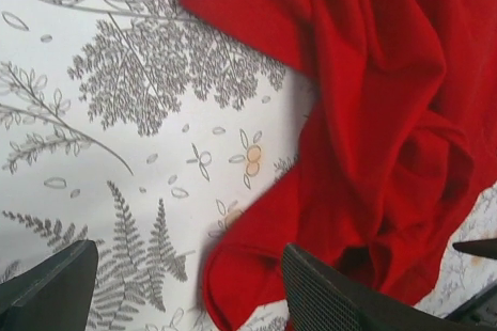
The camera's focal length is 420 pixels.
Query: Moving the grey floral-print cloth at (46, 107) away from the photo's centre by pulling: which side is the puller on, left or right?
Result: left
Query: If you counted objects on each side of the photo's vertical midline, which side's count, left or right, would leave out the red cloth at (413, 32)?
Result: left
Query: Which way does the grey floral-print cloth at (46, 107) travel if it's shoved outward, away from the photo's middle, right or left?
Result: left
